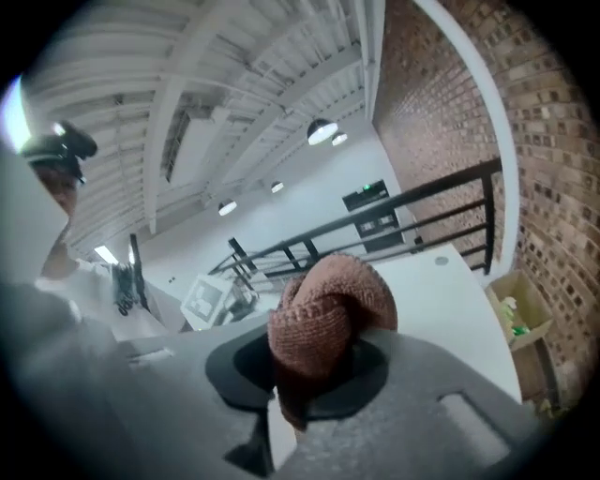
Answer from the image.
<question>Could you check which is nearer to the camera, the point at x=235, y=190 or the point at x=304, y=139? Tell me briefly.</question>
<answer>Should be the point at x=304, y=139.</answer>
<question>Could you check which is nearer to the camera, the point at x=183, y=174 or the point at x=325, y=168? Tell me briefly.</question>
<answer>Should be the point at x=183, y=174.</answer>
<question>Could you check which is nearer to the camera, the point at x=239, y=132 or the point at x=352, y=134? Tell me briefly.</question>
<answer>Should be the point at x=239, y=132.</answer>
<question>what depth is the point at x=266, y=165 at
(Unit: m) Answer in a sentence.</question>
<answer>It's roughly 4.49 m from the lens.</answer>
